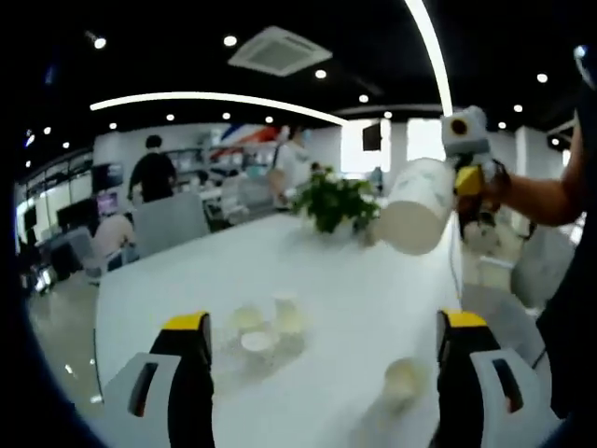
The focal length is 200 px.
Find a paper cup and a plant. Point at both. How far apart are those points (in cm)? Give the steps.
Paper cup: at (413, 219), depth: about 13.3 cm
Plant: at (330, 200), depth: about 79.4 cm
Offset in the image plane: about 11.2 cm
Depth offset = 79.4 - 13.3 = 66.1 cm
Total distance = sqrt(offset in the image plane^2 + depth offset^2) = sqrt(11.2^2 + 66.1^2) = 67.0 cm
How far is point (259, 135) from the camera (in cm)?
538.1
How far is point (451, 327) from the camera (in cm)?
8.0
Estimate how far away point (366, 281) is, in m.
0.611
